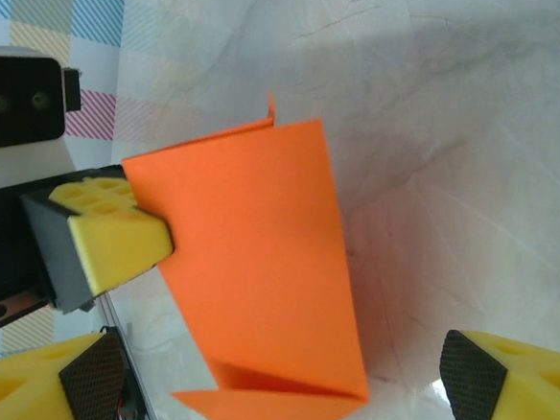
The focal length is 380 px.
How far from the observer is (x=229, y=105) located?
28.3 cm

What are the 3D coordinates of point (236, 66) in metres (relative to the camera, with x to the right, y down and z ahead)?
(-0.032, -0.105, 0.275)

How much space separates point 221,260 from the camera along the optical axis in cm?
14.6

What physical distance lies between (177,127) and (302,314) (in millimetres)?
299

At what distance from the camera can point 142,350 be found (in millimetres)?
471

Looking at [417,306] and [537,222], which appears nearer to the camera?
[537,222]

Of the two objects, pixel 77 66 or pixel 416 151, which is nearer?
pixel 416 151

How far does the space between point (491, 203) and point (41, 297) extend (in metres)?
0.209

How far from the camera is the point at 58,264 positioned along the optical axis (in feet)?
0.534

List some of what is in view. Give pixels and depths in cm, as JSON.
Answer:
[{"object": "folded paper", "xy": [260, 257], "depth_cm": 13.5}]

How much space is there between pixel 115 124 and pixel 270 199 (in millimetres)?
628

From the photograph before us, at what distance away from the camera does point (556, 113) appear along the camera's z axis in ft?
0.353

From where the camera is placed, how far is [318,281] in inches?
4.91

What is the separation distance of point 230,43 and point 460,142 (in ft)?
0.693

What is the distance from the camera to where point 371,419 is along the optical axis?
16.1 centimetres

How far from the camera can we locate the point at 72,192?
172 mm

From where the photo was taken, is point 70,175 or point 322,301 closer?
point 322,301

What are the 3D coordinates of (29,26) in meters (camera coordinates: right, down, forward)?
(-0.419, -0.307, 0.618)
